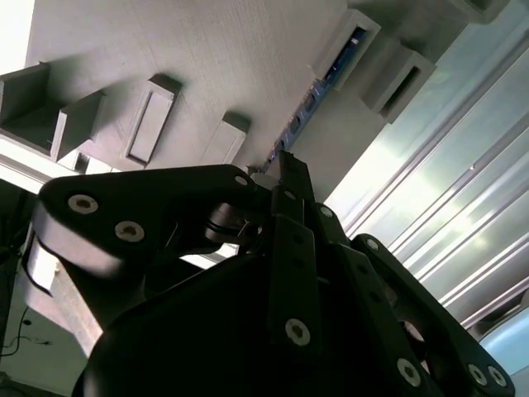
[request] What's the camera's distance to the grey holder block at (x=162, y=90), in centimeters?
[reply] 19
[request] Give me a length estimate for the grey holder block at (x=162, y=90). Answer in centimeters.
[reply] 6
